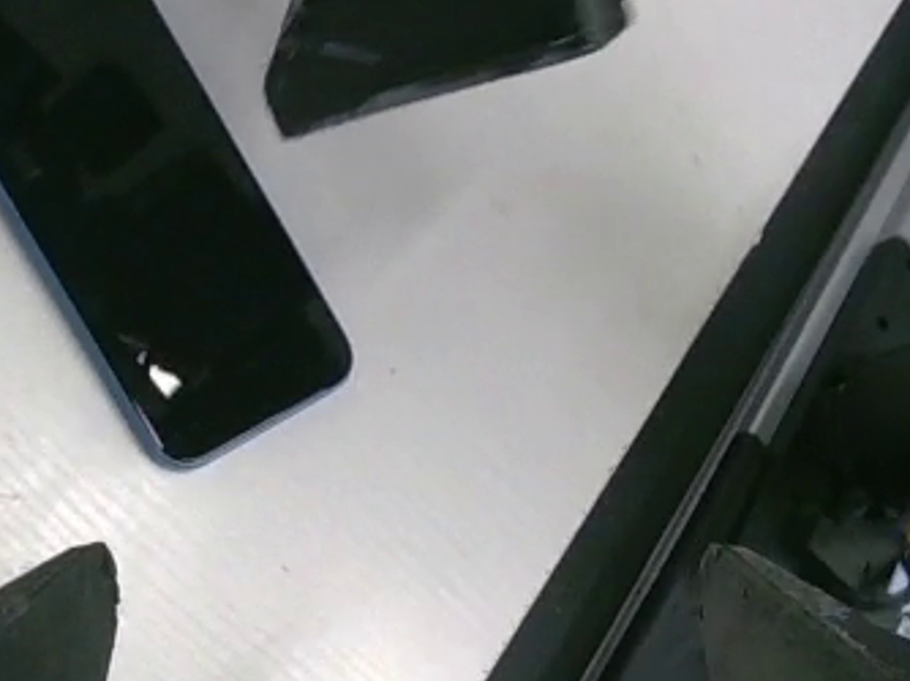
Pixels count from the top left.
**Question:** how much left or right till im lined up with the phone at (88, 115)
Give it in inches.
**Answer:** 3.7in to the left

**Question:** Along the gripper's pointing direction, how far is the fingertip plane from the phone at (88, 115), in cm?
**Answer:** 18.5cm

